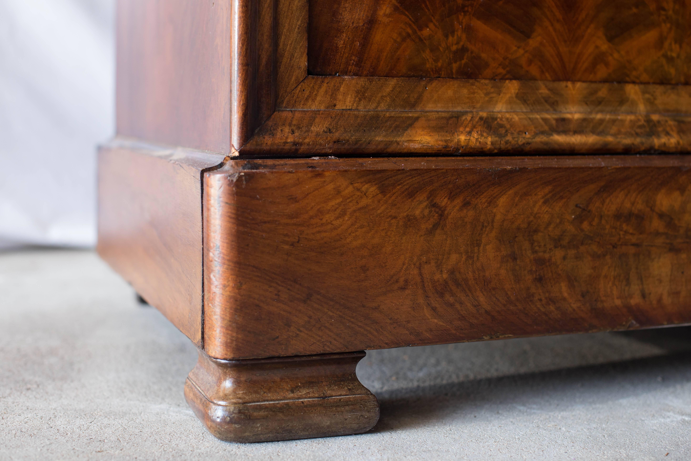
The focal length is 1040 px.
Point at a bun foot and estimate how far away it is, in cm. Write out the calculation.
Location: (281, 397)
Endpoints: (184, 395), (375, 399)
Size in the image = sqrt((375 - 184)^2 + (399 - 395)^2) = 191 px
True size: about 12.5 cm
Depth = focal length * true size / size in the image = 1040 * 12.5 / 191 = 68.1 cm
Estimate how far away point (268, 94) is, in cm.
67.2
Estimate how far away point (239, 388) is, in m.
0.67
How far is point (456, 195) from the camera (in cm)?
69.6
